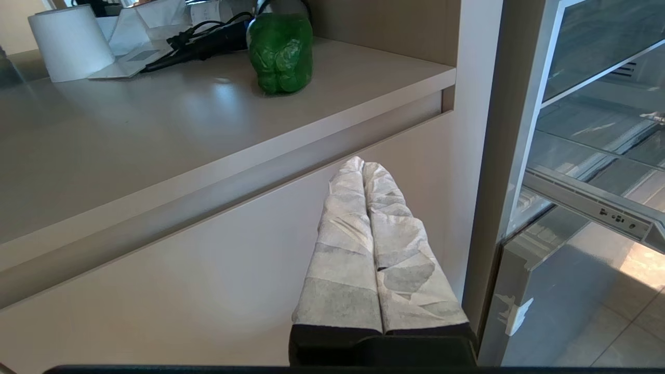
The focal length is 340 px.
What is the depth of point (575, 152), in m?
0.688
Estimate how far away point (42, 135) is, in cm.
37.6
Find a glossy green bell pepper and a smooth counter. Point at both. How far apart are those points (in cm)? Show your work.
Glossy green bell pepper: pixel (280, 52), depth: about 33.8 cm
Smooth counter: pixel (130, 134), depth: about 34.2 cm
Offset in the image plane: about 17.1 cm
Depth offset = 34.2 - 33.8 = 0.4 cm
Distance = sqrt(offset in the image plane^2 + depth offset^2) = sqrt(17.1^2 + 0.4^2) = 17.1 cm
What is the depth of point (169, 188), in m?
0.258
